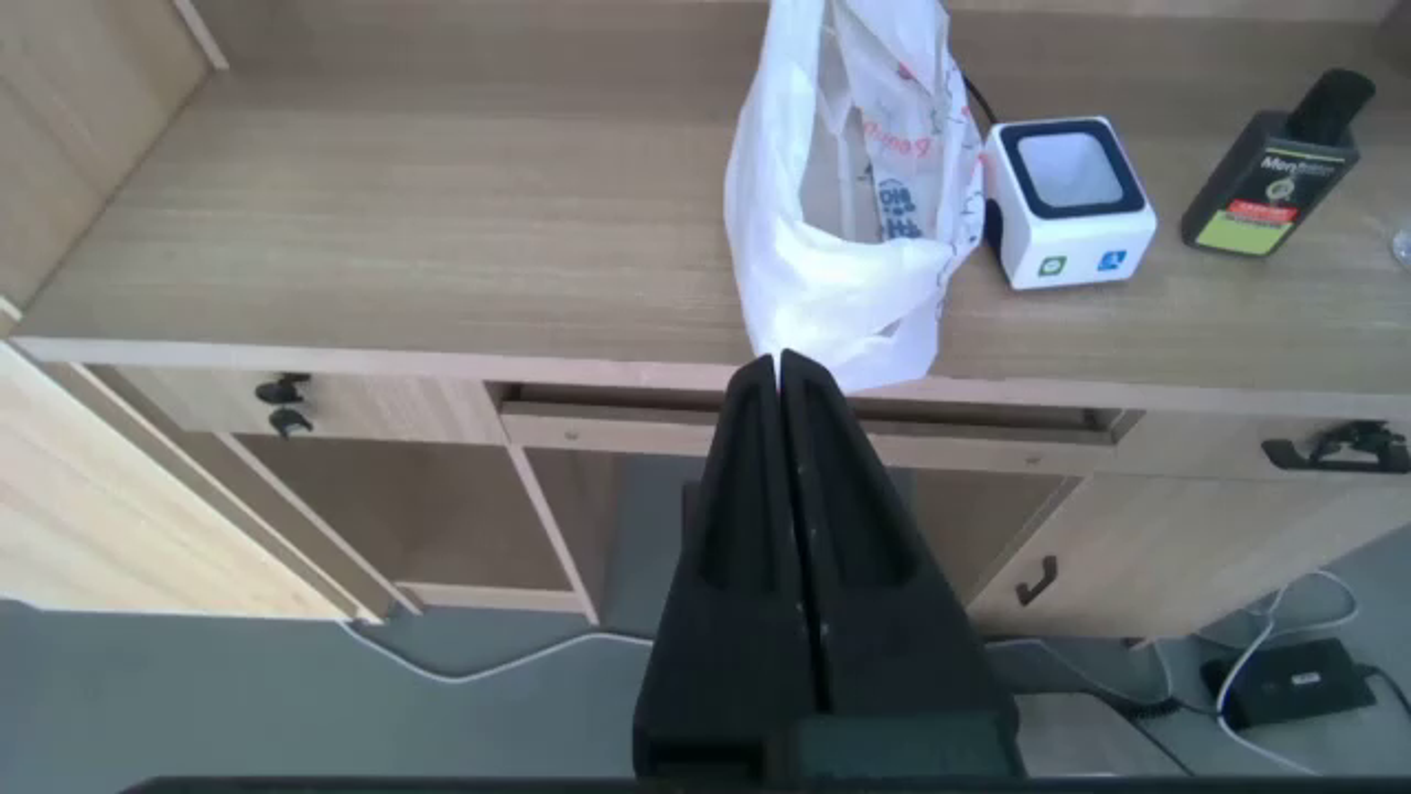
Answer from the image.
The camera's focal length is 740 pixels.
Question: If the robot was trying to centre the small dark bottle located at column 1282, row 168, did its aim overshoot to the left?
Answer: Yes

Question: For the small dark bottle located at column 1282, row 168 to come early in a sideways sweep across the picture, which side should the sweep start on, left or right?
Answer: Right

